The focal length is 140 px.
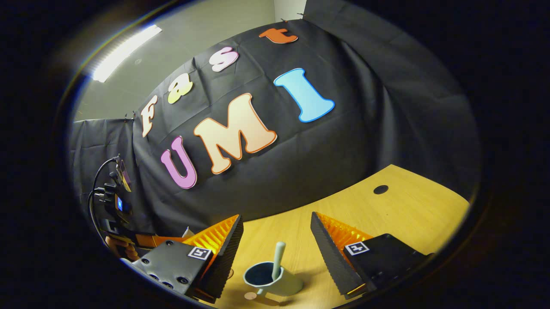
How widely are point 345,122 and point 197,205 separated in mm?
934

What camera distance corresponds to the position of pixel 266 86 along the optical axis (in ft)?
1.919

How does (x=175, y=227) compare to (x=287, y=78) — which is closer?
(x=287, y=78)

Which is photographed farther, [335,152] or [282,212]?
[282,212]

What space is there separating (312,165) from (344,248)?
50.4cm

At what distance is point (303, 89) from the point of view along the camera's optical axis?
1.783ft

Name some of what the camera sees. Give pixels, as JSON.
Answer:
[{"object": "cup", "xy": [271, 283]}, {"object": "tabletop", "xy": [399, 210]}, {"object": "toothbrush", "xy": [278, 259]}]

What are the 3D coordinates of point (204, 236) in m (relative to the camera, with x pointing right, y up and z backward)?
(-0.059, -0.074, -0.087)

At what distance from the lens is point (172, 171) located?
0.710m

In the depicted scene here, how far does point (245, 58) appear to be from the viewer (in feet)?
1.970

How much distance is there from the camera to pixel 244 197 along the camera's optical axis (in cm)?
64.0

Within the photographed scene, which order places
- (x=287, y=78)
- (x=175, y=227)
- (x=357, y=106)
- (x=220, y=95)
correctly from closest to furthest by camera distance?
(x=357, y=106)
(x=287, y=78)
(x=220, y=95)
(x=175, y=227)

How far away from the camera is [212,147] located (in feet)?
2.112

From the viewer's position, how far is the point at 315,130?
0.541 m

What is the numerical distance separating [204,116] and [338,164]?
2.354ft

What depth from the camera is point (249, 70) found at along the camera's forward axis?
1.969 feet

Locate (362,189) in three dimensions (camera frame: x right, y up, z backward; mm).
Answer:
(337, -131, -441)

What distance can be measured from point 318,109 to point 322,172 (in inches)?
12.00
